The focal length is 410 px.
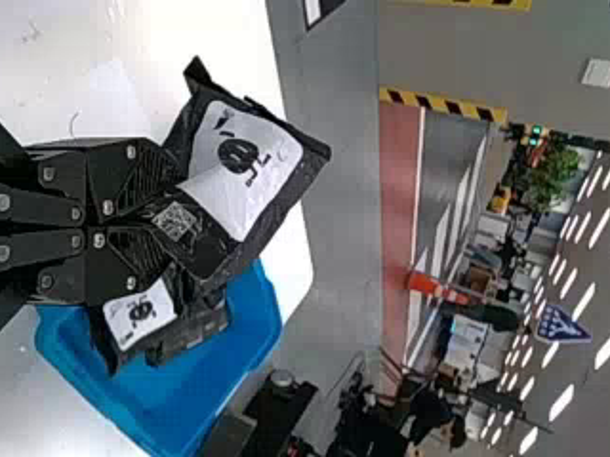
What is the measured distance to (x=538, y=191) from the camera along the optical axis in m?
8.840

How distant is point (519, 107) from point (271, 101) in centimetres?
213.7

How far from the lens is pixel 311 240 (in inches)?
101.19

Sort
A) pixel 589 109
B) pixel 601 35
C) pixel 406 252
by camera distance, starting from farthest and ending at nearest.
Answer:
pixel 406 252 → pixel 589 109 → pixel 601 35

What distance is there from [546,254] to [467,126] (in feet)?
18.180

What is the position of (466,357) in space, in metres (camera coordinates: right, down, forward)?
(3.336, 2.668, 8.467)

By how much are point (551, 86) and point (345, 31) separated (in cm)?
109.4

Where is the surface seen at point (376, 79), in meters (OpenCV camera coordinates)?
(0.455, -0.953, 2.608)

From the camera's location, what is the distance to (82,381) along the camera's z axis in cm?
34.8

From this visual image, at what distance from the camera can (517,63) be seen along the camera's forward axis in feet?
6.866

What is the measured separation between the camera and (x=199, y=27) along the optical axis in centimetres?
41.9

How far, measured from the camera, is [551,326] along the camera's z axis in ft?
13.556

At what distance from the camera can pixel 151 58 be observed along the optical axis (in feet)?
1.264

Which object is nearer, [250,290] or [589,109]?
[250,290]

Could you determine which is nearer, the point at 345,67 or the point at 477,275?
the point at 345,67

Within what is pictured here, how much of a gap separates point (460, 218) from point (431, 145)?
9.847 feet

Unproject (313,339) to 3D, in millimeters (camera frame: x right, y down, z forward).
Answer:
(66, 841, 3111)

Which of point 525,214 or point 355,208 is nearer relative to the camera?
point 355,208

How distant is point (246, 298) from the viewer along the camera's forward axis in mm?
593

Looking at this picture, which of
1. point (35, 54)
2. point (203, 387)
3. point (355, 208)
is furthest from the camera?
point (355, 208)

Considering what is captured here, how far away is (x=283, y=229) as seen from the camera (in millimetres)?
683

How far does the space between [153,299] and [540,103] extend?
2.358m

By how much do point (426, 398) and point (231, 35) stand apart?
185.36 inches
